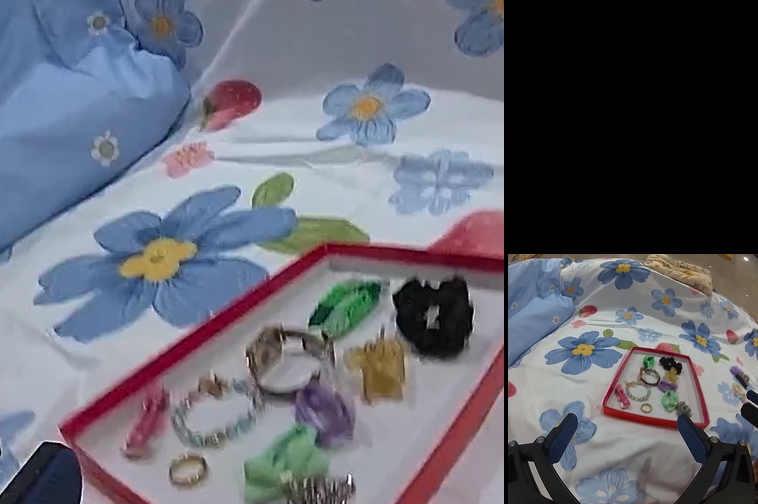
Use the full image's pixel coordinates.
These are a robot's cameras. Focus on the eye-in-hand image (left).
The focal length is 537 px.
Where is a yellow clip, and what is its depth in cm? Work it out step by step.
Pixel: (378, 371)
Edge pixels: (371, 342), (394, 400)
Span in the image = sqrt((394 - 371)^2 + (400 - 342)^2) = 62 px
Physical span: about 3.8 cm
Distance = focal length * physical span / span in the image = 537 * 3.8 / 62 = 32.9 cm
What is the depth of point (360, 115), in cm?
64.6
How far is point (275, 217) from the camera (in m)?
0.563
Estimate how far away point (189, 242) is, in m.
0.567
